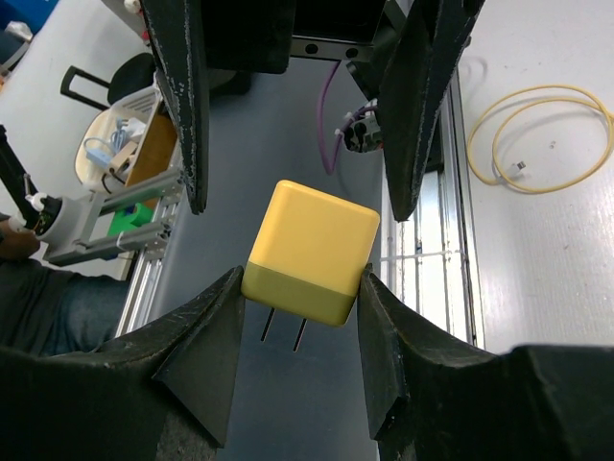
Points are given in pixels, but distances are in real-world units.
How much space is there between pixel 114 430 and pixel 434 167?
44.2cm

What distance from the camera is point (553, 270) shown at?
335 mm

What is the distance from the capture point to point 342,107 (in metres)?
0.588

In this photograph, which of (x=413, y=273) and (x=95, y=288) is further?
(x=95, y=288)

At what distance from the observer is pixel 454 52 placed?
13.2cm

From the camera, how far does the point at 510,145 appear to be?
410mm

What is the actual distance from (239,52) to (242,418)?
405 mm

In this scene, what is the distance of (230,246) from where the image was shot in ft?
1.921

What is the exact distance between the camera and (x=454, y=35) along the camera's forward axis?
0.425 feet

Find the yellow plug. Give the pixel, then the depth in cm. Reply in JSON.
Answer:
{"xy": [312, 245], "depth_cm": 13.1}

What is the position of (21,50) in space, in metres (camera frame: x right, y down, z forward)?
(-1.471, -0.894, 1.872)

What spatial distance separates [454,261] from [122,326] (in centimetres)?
54.5

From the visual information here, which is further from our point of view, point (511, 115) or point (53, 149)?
point (53, 149)

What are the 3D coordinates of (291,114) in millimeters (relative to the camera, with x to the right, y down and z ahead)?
(-41, -197, 652)

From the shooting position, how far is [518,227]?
36.8 centimetres

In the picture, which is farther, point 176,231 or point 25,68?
point 25,68

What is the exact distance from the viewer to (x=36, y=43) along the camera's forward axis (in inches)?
72.70

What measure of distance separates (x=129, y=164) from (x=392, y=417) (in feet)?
3.597

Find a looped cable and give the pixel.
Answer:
(552, 86)
